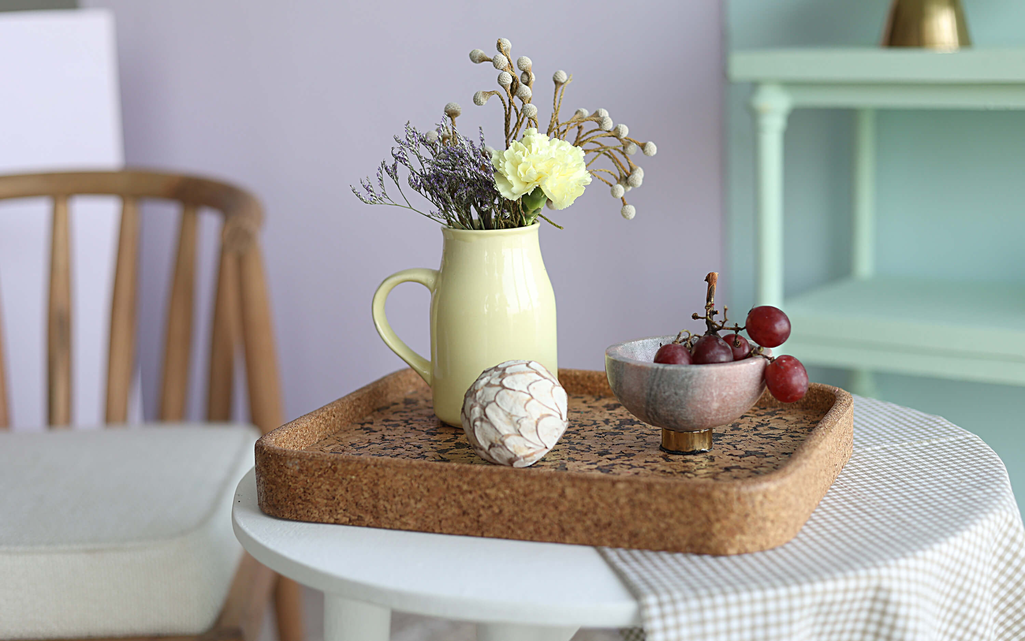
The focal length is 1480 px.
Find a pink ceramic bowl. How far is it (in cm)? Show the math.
Location: (681, 387)
Endpoints: (605, 370), (761, 395)
Size in pixels = √((761 - 605)² + (395 - 370)²) = 158 px
Real size ≈ 11.5 cm
Depth = focal length × real size / size in pixels = 1480 × 11.5 / 158 = 107.7 cm
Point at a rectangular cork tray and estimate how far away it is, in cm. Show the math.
Location: (568, 484)
Endpoints: (256, 468), (834, 476)
Size in pixels = √((834 - 256)² + (476 - 468)²) = 578 px
Real size ≈ 41.6 cm
Depth = focal length × real size / size in pixels = 1480 × 41.6 / 578 = 106.5 cm
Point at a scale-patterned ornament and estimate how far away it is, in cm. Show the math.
Location: (515, 413)
Endpoints: (478, 453), (550, 372)
Size in pixels = √((550 - 478)² + (453 - 372)²) = 108 px
Real size ≈ 8.0 cm
Depth = focal length × real size / size in pixels = 1480 × 8.0 / 108 = 109.6 cm
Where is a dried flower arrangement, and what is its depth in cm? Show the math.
Location: (517, 165)
Endpoints: (353, 188), (652, 143)
Size in pixels = √((652 - 353)² + (188 - 143)²) = 302 px
Real size ≈ 24.1 cm
Depth = focal length × real size / size in pixels = 1480 × 24.1 / 302 = 118.1 cm
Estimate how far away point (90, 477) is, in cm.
158.1
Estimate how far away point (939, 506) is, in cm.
105.1
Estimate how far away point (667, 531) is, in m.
1.00
